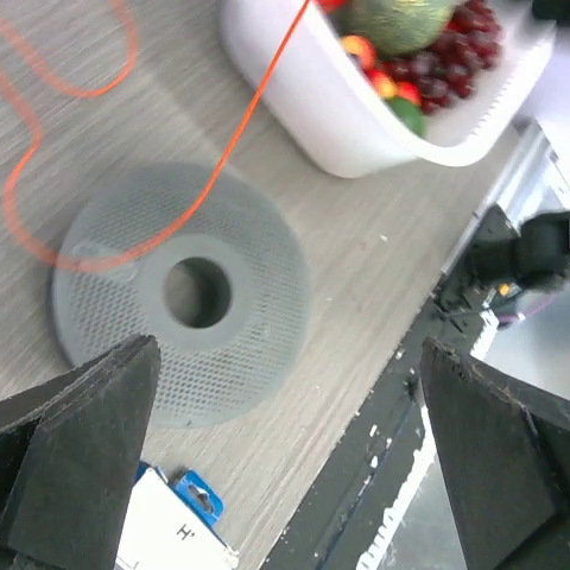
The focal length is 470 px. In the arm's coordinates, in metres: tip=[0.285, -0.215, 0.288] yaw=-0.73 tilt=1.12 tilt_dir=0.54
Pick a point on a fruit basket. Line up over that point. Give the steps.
Fruit basket: at (323, 100)
Spot straight below the gripper: (117, 355)
Error right in the image ≈ 0.141 m
Error up in the image ≈ 0.220 m
Image right, in the arm's axes = (cos(yaw), sin(yaw)) = (cos(-0.73), sin(-0.73)) = (0.745, -0.667)
Image up, in the arm's axes = (-sin(yaw), cos(yaw)) = (0.667, 0.745)
Move = error right × image right + error up × image up = 0.141 × (0.745, -0.667) + 0.220 × (0.667, 0.745) = (0.252, 0.070) m
Target = tip + move = (0.285, -0.215) + (0.252, 0.070) = (0.537, -0.145) m
Distance to move = √(0.252² + 0.070²) = 0.262 m
Already lined up (within 0.02 m)? 0.262 ≥ 0.02, so no
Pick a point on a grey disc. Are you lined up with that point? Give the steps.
Grey disc: at (220, 291)
Spot straight below the gripper: (117, 355)
Error right in the image ≈ 0.066 m
Error up in the image ≈ 0.049 m
Image right, in the arm's axes = (cos(yaw), sin(yaw)) = (cos(-0.73), sin(-0.73)) = (0.745, -0.667)
Image up, in the arm's axes = (-sin(yaw), cos(yaw)) = (0.667, 0.745)
Move = error right × image right + error up × image up = 0.066 × (0.745, -0.667) + 0.049 × (0.667, 0.745) = (0.082, -0.008) m
Target = tip + move = (0.285, -0.215) + (0.082, -0.008) = (0.367, -0.223) m
Distance to move = √(0.082² + (-0.008)²) = 0.082 m
Lined up (within 0.02 m)? 0.082 ≥ 0.02, so no
